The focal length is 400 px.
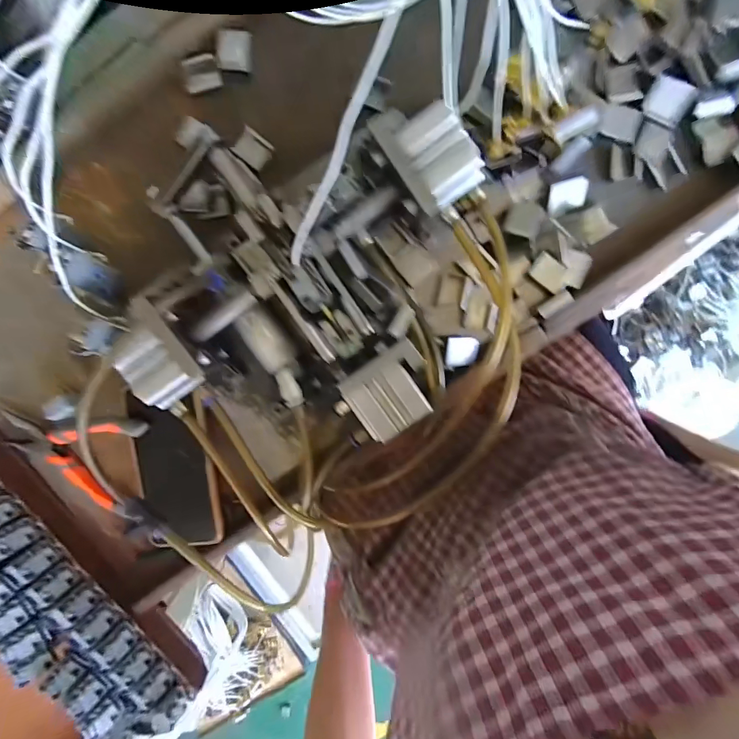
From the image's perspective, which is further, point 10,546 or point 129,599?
point 129,599

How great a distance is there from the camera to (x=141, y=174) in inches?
14.92

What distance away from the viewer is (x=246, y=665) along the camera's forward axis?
1140 mm

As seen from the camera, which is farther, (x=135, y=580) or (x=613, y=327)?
(x=613, y=327)

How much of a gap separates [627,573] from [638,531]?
0.083 feet

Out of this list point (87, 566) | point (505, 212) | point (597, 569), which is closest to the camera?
point (597, 569)

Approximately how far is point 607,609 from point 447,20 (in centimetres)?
35.9

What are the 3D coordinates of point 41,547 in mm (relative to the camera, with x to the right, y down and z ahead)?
(-312, 170, 377)

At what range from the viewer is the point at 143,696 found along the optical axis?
0.385m

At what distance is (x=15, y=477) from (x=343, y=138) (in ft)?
1.461

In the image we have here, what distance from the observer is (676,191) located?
1.191 ft

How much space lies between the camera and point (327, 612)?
47.0 centimetres

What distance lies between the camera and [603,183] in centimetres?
36.7

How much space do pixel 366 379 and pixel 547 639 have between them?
0.203 m

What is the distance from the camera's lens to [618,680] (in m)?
0.164

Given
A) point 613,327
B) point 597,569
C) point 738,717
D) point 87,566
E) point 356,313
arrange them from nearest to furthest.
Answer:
point 738,717 → point 597,569 → point 356,313 → point 87,566 → point 613,327

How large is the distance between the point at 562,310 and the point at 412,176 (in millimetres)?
187

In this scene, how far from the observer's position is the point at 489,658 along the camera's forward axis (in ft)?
0.655

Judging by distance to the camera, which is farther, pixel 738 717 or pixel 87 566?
pixel 87 566

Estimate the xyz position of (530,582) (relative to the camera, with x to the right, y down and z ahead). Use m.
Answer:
(0.089, 0.118, 0.220)

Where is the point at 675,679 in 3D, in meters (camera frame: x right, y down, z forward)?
(0.121, 0.123, 0.157)

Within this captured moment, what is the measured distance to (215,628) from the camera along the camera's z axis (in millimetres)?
1032

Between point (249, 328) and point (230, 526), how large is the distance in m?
0.211
